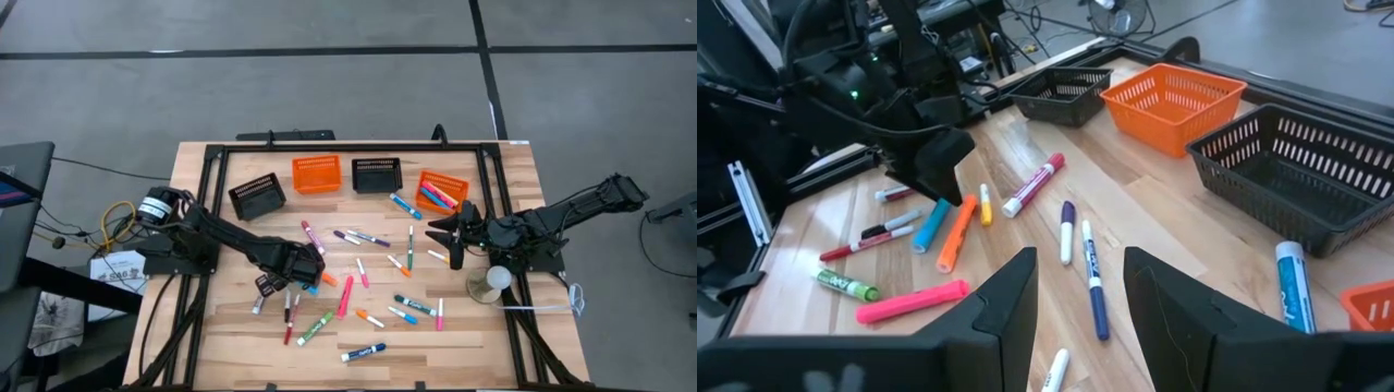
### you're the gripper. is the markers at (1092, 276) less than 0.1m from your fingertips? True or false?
false

